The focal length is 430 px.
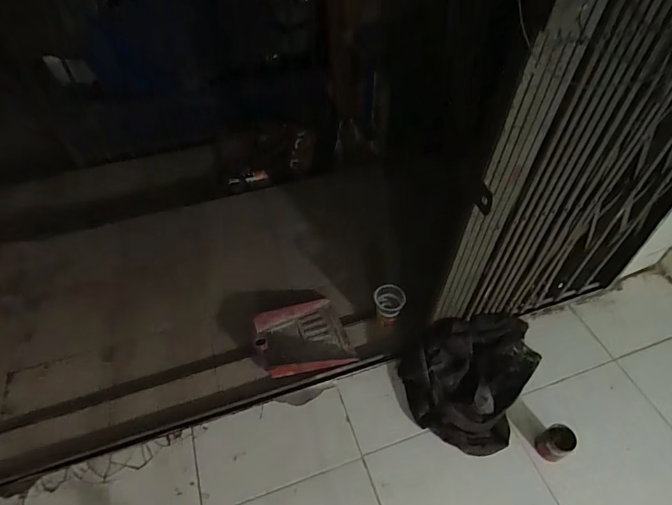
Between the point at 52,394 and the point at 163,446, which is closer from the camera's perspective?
the point at 163,446

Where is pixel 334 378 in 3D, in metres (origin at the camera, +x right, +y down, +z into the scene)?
(-0.003, 0.368, 1.250)

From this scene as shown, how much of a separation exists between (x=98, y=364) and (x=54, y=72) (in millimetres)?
1840

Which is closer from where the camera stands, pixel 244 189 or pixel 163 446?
pixel 163 446

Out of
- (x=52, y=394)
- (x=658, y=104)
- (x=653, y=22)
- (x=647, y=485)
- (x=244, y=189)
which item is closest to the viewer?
(x=653, y=22)

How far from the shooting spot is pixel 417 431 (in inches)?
44.84

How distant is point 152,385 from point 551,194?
1.209 meters

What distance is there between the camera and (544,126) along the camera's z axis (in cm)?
76.7

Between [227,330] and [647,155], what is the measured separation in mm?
1258

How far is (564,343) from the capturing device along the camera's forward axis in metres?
1.340

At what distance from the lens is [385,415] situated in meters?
1.172

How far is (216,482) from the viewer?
106.3cm

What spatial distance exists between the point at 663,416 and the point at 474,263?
0.721 metres

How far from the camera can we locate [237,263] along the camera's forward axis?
214.4 centimetres

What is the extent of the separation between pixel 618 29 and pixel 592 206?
515 millimetres

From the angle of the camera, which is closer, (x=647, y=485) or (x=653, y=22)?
(x=653, y=22)

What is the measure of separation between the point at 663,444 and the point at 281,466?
1017 mm

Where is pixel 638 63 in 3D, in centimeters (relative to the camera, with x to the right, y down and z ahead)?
(52.8, -32.9, 74.4)

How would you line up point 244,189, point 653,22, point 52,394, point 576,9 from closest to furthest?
point 576,9
point 653,22
point 52,394
point 244,189

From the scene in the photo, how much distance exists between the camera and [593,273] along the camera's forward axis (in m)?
1.385

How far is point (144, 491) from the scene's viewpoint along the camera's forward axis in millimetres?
1056

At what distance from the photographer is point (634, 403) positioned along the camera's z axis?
3.988 feet

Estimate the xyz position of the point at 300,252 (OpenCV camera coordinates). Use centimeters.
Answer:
(-17.5, 0.2, 210.9)
